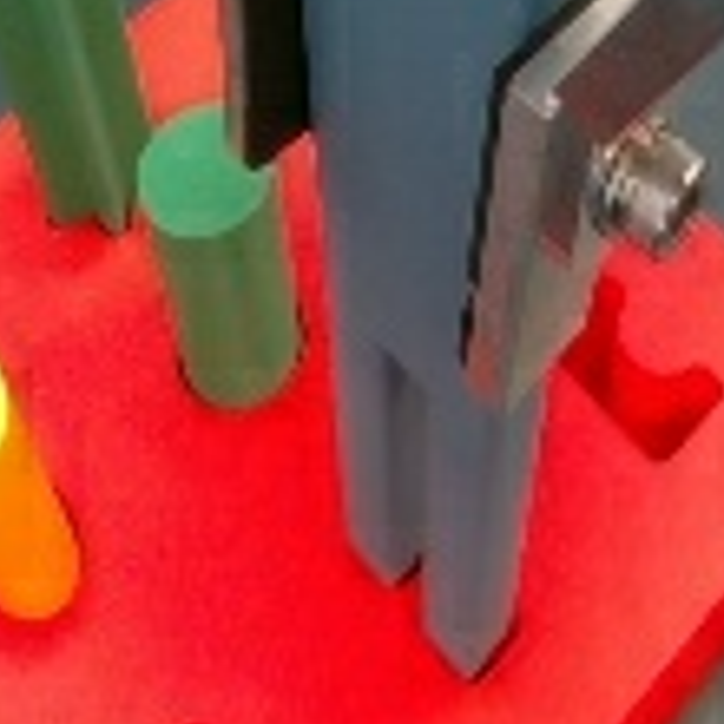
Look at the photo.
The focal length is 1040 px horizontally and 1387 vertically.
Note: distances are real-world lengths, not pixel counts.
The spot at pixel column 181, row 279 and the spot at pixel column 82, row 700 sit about 77 mm from each other.
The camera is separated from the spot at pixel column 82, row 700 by 234 mm.
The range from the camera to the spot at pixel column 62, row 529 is 240 mm.
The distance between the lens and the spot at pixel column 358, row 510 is 222 mm.
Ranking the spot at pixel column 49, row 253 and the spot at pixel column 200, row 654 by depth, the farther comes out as the spot at pixel column 49, row 253.
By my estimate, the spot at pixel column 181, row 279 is 240 mm from the camera.
